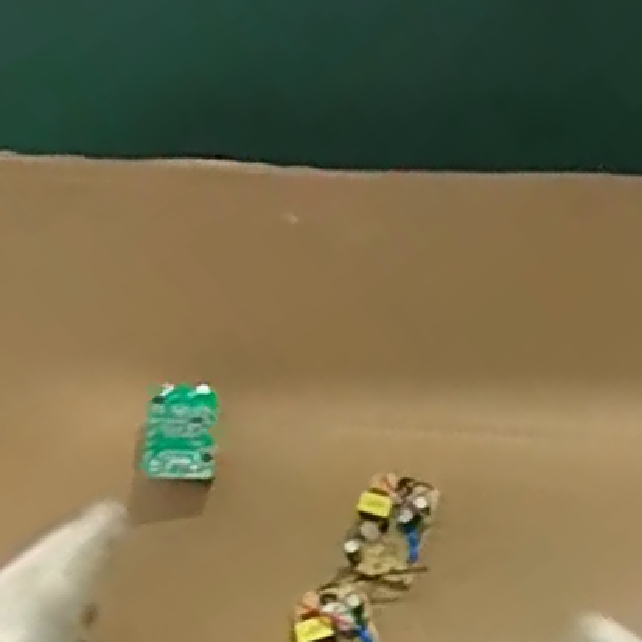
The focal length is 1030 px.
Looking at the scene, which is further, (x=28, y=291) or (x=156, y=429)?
(x=28, y=291)

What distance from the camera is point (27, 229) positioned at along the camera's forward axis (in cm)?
62.8

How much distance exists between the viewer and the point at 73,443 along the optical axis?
0.65m

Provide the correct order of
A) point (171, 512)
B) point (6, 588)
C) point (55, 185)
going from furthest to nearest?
point (55, 185) > point (171, 512) > point (6, 588)

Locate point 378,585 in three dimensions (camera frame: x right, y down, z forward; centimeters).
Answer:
(2.7, 12.5, 48.2)

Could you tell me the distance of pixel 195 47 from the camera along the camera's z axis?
49.48 inches

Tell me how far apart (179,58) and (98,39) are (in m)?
0.10

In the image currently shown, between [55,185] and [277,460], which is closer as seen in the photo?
[277,460]

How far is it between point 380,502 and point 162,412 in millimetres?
120

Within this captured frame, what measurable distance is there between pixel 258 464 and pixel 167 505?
56 millimetres

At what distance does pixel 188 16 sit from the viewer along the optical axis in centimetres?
122.3

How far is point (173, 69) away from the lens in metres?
1.28

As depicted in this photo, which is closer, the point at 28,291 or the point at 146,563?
the point at 146,563

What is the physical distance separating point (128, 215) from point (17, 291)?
0.08 metres

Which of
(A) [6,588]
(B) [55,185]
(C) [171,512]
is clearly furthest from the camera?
(B) [55,185]

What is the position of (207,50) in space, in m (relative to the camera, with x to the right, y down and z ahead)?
(-0.136, -0.327, 1.281)

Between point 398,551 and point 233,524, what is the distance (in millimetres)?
98

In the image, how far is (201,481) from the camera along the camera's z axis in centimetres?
51.6

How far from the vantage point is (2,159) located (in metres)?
0.63

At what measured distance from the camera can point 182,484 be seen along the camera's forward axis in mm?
519

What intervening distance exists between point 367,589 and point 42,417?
0.26 metres

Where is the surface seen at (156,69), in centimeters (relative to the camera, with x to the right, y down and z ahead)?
(-19.7, -30.3, 128.1)

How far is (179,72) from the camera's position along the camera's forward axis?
125.4cm
